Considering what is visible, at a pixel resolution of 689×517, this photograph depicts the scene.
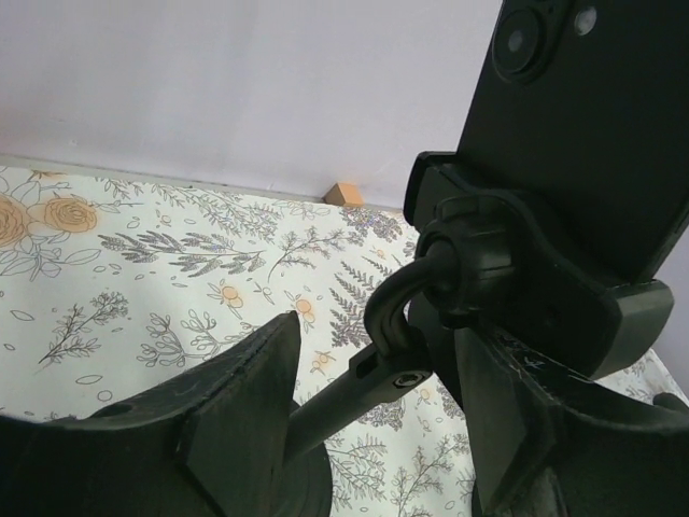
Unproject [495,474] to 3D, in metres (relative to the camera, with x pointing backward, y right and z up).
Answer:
(-0.095, 0.032, -0.046)

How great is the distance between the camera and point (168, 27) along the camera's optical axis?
270 mm

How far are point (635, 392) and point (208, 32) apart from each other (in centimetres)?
66.9

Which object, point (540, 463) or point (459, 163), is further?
point (459, 163)

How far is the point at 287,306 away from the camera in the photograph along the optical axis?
0.345m

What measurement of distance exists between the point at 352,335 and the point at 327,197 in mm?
165

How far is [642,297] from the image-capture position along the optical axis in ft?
0.305

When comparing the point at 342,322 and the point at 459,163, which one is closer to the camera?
the point at 459,163

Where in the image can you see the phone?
(626, 108)

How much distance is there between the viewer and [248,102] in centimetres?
33.7

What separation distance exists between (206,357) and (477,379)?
0.210 m

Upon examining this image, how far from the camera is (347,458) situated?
0.971 feet

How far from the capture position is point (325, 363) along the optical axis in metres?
0.332

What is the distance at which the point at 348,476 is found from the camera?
0.289 m

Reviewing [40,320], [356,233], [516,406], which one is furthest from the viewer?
[356,233]

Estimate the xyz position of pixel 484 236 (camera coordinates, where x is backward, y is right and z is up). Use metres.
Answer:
(-0.114, 0.036, 0.006)

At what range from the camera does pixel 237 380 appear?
89 mm

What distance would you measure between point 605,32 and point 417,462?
299mm
